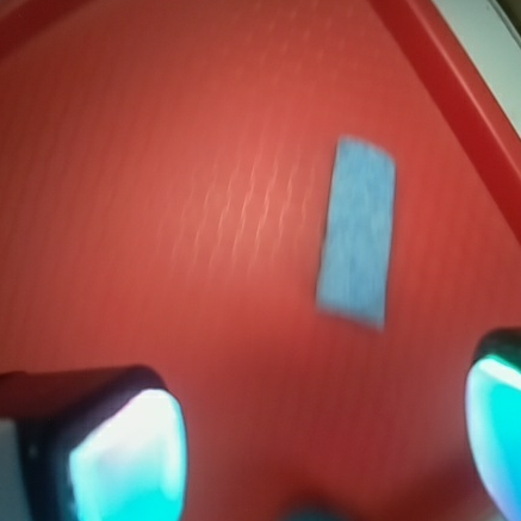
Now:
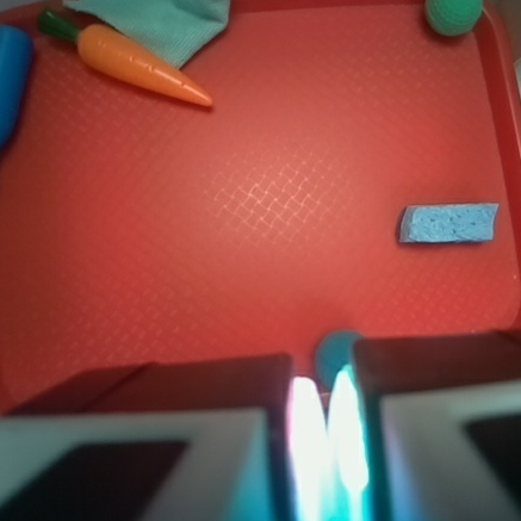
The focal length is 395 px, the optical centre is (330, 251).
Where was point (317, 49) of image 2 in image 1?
[90, 73]
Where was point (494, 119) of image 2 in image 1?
[407, 54]
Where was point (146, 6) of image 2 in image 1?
out of view
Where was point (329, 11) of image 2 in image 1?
[88, 9]
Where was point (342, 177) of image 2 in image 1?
[202, 251]
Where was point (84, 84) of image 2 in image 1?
out of view
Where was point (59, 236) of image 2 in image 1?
out of view
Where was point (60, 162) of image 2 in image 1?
out of view
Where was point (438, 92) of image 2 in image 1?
[300, 51]
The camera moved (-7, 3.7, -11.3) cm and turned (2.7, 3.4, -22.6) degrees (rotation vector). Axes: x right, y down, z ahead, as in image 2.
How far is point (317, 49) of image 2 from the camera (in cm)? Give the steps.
Match in image 1: (90, 73)
Lens distortion: too large to triangulate
Depth ≈ 27.8 cm
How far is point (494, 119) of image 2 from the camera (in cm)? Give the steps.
Match in image 1: (407, 54)
Lens distortion: small
Without the rotation = (407, 54) rotated by (-2.7, -3.4, 22.6) degrees = (446, 117)
Shift in x = 446 - 494 = -48 px
Pixels from centre = 446 - 330 = 116 px
Depth = (focal length × move right - pixels from centre × move ahead) / shift = (395 × (-7) - 116 × (-11.3)) / (-48) = (-2765 - (-1310.8)) / (-48) = -1454.2 / (-48) = 30.3 cm
